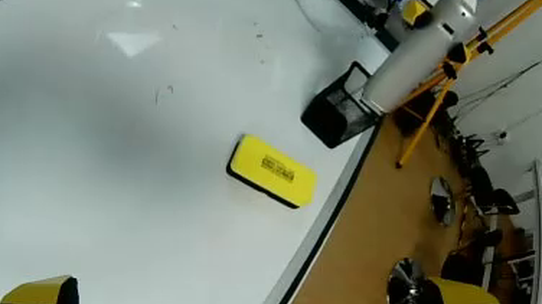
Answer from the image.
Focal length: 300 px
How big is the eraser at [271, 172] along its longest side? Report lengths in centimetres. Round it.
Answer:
12
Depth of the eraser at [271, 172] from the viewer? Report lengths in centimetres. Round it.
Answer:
36
